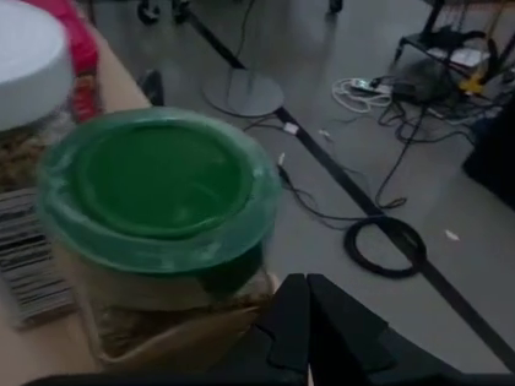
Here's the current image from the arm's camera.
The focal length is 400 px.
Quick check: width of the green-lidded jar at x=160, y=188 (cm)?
4.8 cm
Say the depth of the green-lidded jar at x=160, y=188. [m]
0.084 m
